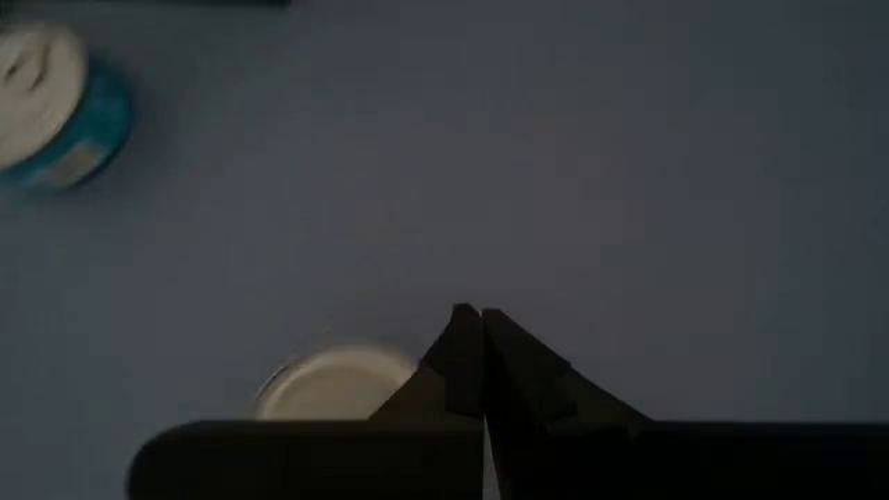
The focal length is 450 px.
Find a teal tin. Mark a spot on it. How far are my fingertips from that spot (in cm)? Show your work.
Where the fingertips would meet: at (489, 332), depth ≈ 11.0 cm
Teal tin: at (65, 106), depth ≈ 22.4 cm
Forward = object depth - fingertip depth = 22.4 - 11.0 = 11.4 cm
Right of the fingertips ≈ -20.2 cm
Down from the fingertips ≈ -9.4 cm
Total distance = √(forward² + right² + down²) = √(11.4² + (-20.2)² + (-9.4)²) = 25.0 cm
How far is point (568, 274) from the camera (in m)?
0.211
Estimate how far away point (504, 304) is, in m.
0.211
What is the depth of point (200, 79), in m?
0.258
